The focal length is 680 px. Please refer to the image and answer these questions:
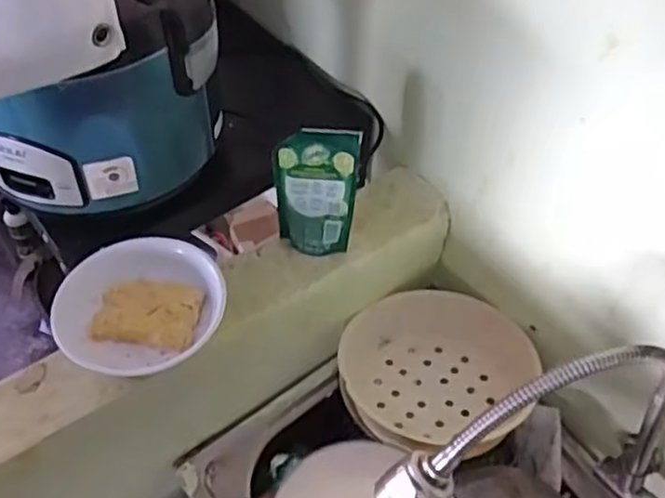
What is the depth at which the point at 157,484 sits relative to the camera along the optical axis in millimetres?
804

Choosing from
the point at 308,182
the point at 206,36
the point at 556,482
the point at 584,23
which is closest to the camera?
the point at 584,23

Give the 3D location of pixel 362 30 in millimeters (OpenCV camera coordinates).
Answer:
(34, -252, 783)

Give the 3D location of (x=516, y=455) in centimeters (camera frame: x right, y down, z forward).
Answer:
(21.7, 24.4, 80.4)

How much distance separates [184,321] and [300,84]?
50.5cm

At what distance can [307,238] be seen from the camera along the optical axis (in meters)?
0.725

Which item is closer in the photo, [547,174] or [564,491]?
[547,174]

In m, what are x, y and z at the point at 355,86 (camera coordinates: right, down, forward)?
(0.029, -0.200, 0.839)

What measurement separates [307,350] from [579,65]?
443 millimetres

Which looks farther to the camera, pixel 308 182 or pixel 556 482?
pixel 556 482

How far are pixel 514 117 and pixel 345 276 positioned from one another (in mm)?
240

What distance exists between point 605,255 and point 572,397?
24.0 centimetres

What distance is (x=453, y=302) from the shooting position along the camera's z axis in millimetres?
895

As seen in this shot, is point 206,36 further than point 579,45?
Yes

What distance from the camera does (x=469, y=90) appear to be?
2.255 feet

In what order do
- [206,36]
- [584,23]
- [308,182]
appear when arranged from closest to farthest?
1. [584,23]
2. [206,36]
3. [308,182]

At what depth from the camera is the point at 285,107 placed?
3.233ft

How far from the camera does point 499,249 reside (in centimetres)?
76.9

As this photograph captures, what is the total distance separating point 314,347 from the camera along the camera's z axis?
0.825 meters

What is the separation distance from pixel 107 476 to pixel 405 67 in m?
0.569

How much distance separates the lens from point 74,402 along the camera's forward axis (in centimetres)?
62.8

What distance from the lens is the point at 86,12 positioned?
1.371ft

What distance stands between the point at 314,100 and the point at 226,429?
0.495m
